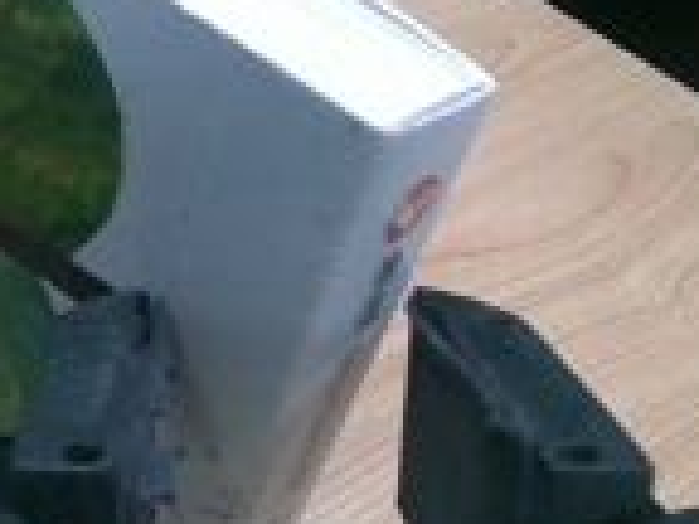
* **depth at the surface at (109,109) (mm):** 91
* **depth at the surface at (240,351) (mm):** 92
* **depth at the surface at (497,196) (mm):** 312
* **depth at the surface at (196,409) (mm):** 97
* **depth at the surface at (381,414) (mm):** 236
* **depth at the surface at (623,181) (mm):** 336
